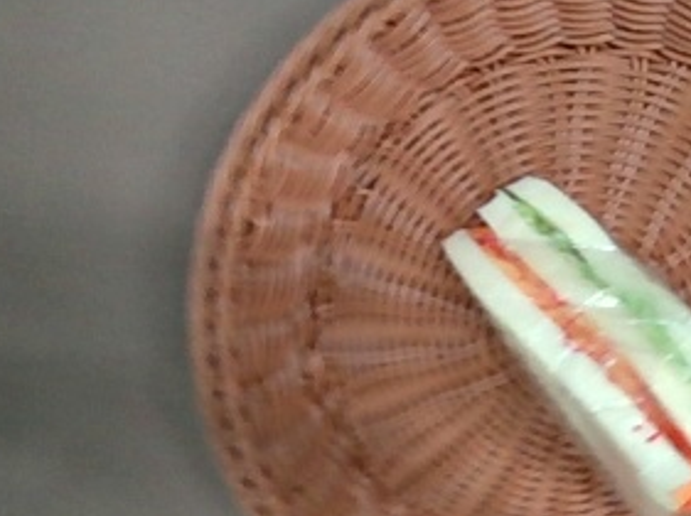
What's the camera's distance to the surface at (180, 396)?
roughly 0.428 m
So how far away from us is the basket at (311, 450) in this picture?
roughly 0.392 m
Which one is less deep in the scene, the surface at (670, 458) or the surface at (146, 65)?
the surface at (670, 458)
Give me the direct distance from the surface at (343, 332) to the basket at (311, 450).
roughly 0.050 m
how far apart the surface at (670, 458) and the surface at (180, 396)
roughly 0.230 m
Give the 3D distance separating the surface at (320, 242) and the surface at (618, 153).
roughly 0.125 m
